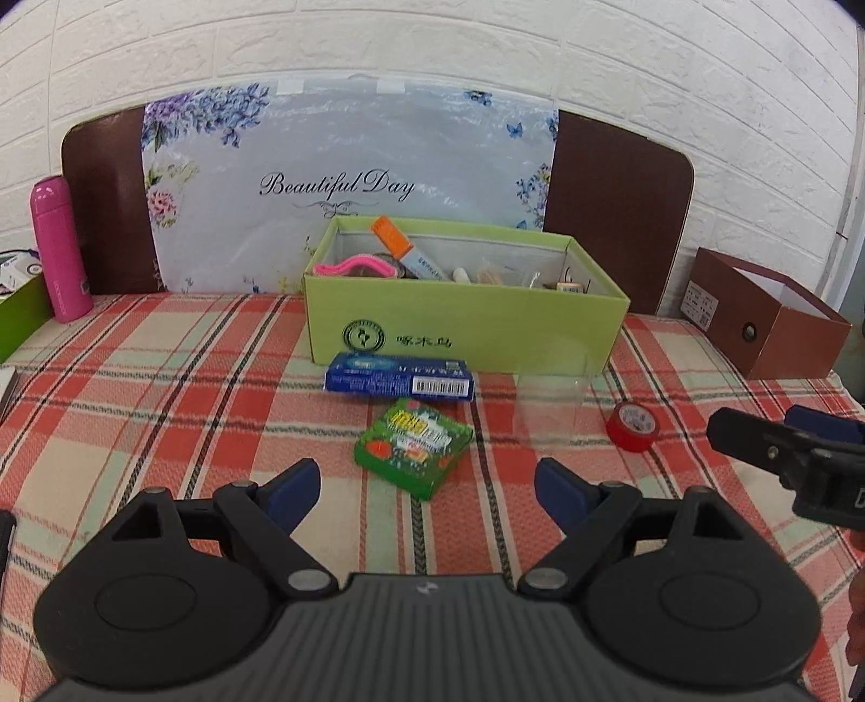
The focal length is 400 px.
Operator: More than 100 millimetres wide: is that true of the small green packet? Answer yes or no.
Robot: no
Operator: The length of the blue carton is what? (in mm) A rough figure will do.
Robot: about 107 millimetres
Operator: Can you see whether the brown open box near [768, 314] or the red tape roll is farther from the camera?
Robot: the brown open box
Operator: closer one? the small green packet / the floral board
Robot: the small green packet
